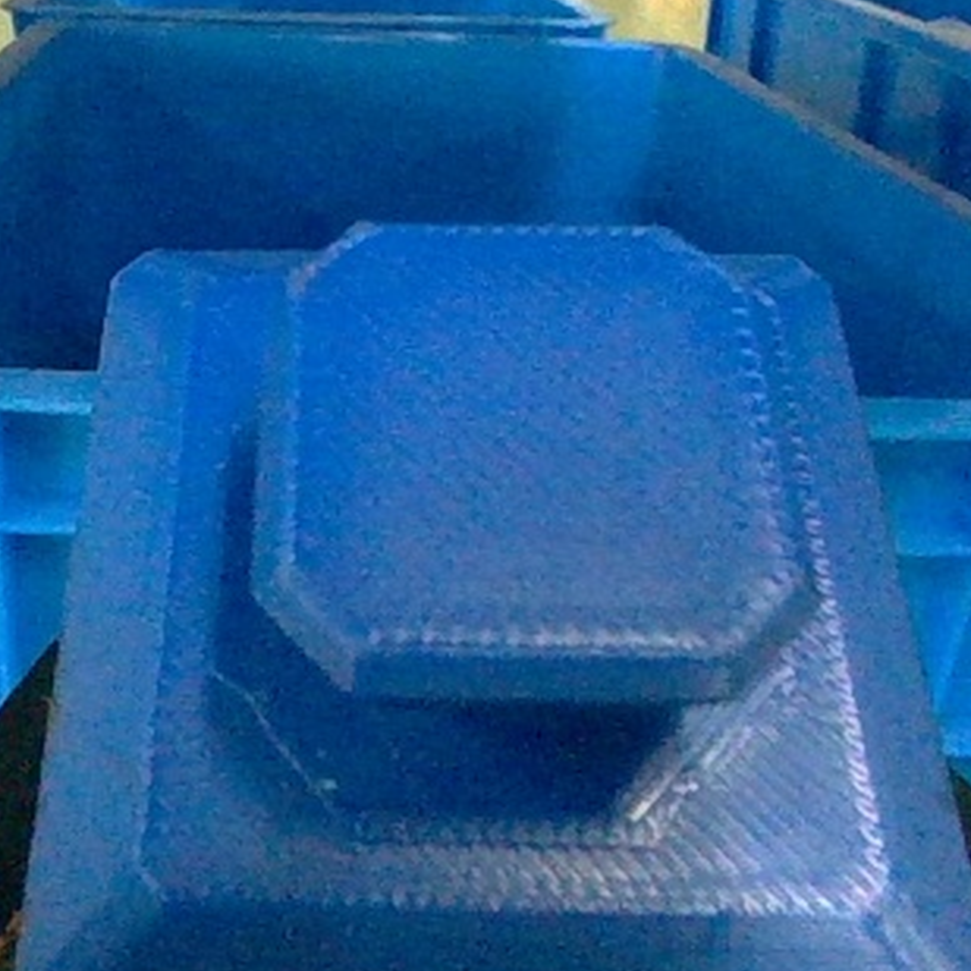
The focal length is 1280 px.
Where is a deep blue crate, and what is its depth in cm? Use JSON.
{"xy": [488, 604], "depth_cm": 5.6}
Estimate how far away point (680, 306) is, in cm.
6.8
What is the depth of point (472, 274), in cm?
6.8
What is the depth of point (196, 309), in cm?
7.2
